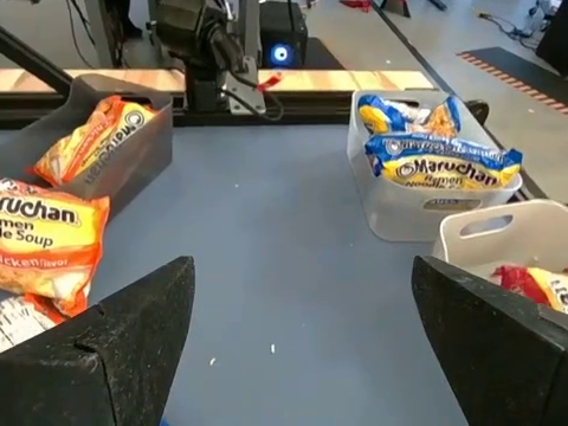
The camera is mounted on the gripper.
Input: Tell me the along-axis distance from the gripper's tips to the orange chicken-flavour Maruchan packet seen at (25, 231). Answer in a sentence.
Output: In the gripper's forward direction, the gap from the tips to the orange chicken-flavour Maruchan packet seen at (25, 231) measures 17.0 cm.
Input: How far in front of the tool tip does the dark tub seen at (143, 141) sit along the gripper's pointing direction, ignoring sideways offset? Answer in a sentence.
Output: Ignoring sideways offset, the dark tub seen at (143, 141) is ahead of the fingertips along the approach axis by 31.3 cm.
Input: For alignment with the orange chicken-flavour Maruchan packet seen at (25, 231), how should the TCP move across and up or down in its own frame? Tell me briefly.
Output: Go 20.1 cm to the left and 6.1 cm down.
